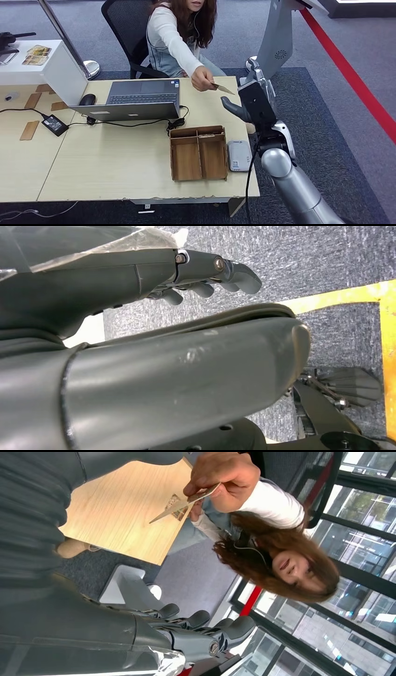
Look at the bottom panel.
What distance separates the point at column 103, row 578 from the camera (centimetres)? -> Around 146 cm
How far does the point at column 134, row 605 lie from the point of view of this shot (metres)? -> Around 1.36 m
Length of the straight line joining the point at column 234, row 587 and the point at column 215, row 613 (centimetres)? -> Around 58 cm
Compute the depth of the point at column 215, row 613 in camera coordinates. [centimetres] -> Around 364 cm
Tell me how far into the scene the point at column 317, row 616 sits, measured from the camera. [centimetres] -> Around 310 cm
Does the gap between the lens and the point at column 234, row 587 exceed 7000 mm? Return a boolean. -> False
